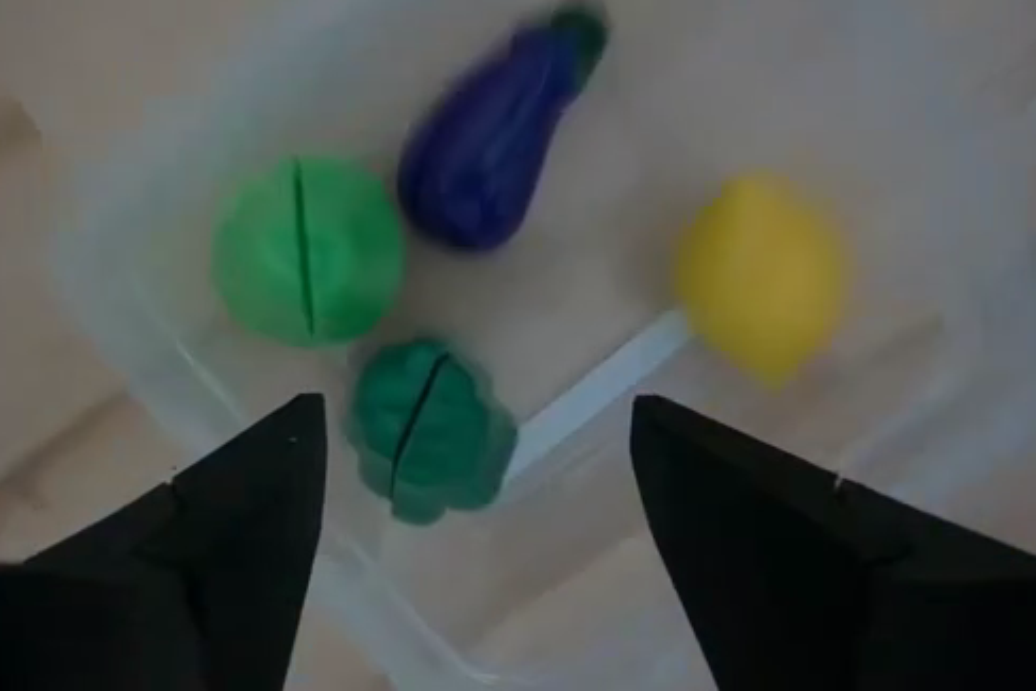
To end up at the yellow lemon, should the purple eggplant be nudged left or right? right
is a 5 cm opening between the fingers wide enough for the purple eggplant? yes
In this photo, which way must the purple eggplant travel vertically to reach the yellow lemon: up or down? down
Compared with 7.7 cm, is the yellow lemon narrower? yes
